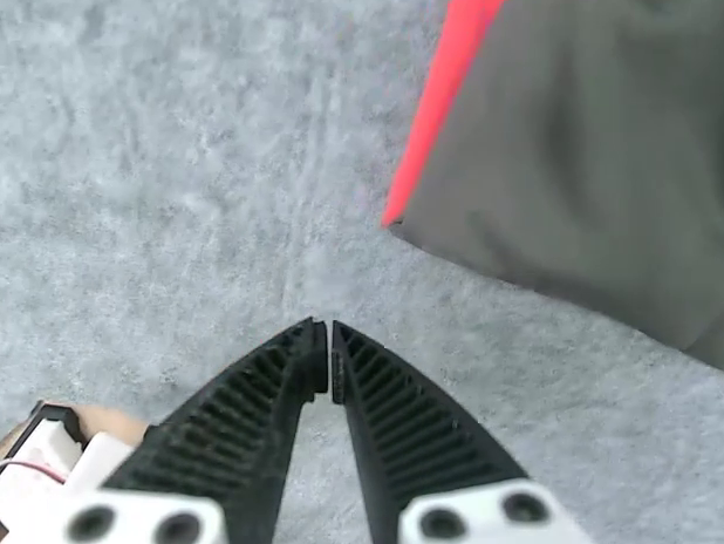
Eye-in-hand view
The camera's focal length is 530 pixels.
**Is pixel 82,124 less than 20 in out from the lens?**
Yes

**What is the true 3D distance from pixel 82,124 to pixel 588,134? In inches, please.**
7.5

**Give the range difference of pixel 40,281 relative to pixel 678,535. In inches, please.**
-2.8

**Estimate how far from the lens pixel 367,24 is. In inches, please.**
7.8

